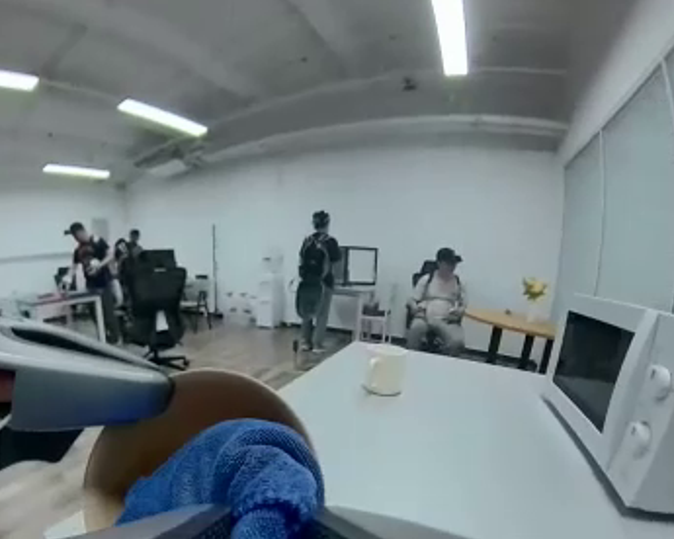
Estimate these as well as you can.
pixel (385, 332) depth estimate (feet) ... 12
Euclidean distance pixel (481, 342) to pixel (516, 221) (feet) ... 5
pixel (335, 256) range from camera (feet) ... 11
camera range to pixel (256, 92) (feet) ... 13
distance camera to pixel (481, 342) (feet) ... 11
